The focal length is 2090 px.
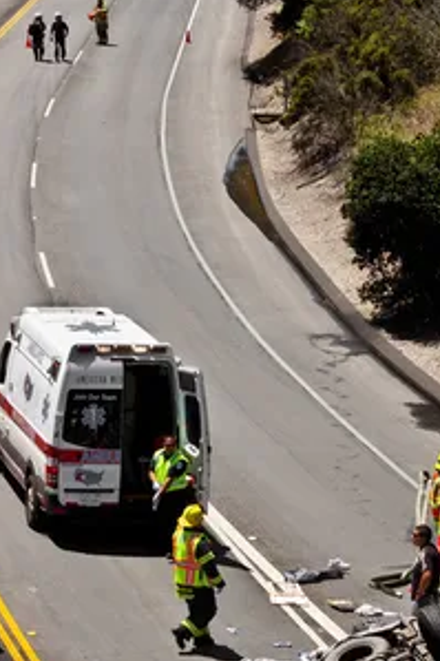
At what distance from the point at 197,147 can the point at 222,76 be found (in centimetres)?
965

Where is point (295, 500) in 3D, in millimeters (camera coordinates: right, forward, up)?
(1040, 28902, -2355)

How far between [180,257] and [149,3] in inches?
1359

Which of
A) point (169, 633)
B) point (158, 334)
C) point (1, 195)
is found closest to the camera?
point (169, 633)

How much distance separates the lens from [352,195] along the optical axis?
127 feet

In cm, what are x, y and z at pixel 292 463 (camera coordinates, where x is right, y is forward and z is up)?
(107, 3074, -195)

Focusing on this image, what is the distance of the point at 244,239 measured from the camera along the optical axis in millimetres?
45440

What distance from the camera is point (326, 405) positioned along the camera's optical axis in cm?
3417

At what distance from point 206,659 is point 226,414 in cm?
1099

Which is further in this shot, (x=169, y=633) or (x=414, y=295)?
(x=414, y=295)

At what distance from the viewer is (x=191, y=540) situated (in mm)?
22083

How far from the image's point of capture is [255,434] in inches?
1268

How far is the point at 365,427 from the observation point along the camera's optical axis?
33.0 m

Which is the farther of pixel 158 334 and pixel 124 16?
pixel 124 16

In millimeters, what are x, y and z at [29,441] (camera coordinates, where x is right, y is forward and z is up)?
(-2452, 27022, -1426)

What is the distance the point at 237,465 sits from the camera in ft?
99.8

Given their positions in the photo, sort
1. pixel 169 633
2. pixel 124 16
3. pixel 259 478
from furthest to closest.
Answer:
1. pixel 124 16
2. pixel 259 478
3. pixel 169 633

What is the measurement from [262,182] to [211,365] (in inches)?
561

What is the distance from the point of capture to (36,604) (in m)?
24.3

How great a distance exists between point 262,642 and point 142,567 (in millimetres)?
3128

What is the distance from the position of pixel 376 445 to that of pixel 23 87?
3053cm

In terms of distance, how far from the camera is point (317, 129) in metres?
50.4
